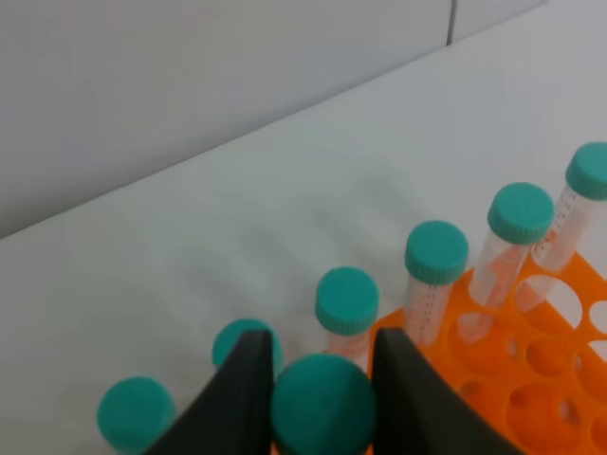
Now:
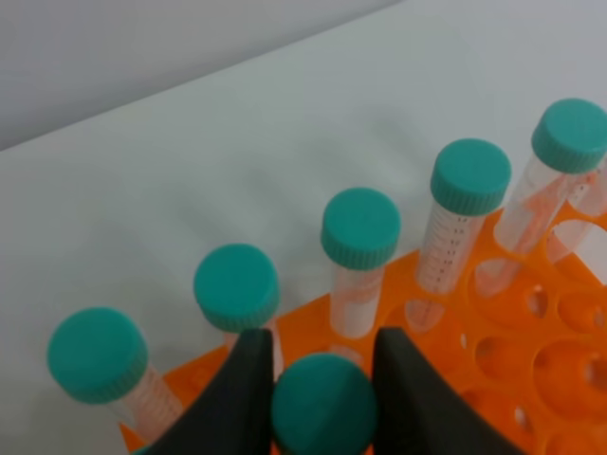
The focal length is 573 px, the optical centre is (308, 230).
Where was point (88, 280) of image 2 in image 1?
[117, 342]
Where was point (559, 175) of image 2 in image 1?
[511, 246]
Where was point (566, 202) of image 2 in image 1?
[529, 261]
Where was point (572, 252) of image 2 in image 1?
[545, 299]
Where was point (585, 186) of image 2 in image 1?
[546, 245]
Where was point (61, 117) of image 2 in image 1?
[87, 193]
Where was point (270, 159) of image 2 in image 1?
[274, 224]
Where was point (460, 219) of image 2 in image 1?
[430, 287]
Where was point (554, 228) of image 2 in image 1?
[523, 282]
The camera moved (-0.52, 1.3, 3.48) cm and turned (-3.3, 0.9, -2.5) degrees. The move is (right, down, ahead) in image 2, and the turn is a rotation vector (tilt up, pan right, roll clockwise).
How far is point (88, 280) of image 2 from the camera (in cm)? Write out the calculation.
In image 1: (117, 342)
Lens distortion: small
Corrected for the turn = (117, 342) rotated by (3.3, -0.9, 2.5) degrees = (105, 300)
Disparity in y = 300 - 280 = 20 px
Pixels from centre = 300 - 230 = 70 px
Depth = (focal length * move down - pixels from centre * move ahead) / disparity = (573 * 1.3 - 70 * 3.48) / 20 = (744.9 - 243.6) / 20 = 501.3 / 20 = 25.1 cm
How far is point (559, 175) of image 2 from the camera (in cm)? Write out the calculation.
In image 1: (511, 246)
Lens distortion: small
Corrected for the turn = (511, 246) rotated by (3.3, -0.9, 2.5) degrees = (501, 222)
Disparity in x = 501 - 559 = -58 px
Pixels from centre = 501 - 308 = 193 px
Depth = (focal length * move right - pixels from centre * move ahead) / disparity = (573 * (-0.52) - 193 * 3.48) / (-58) = (-297.96 - 671.64) / (-58) = -969.6 / (-58) = 16.7 cm
